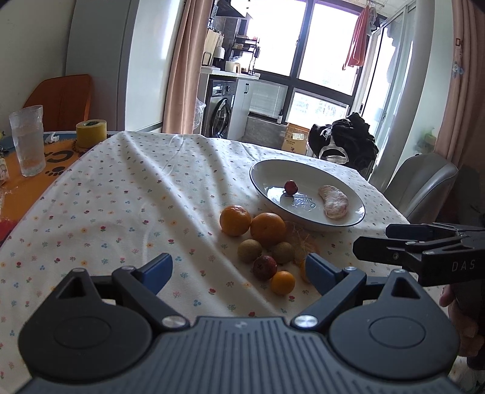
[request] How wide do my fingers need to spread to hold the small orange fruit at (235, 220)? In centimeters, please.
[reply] 3.9
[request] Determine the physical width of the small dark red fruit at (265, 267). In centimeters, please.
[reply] 2.7
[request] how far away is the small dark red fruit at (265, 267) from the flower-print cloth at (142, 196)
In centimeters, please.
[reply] 20.8
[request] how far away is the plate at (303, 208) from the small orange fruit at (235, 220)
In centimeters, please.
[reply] 14.9
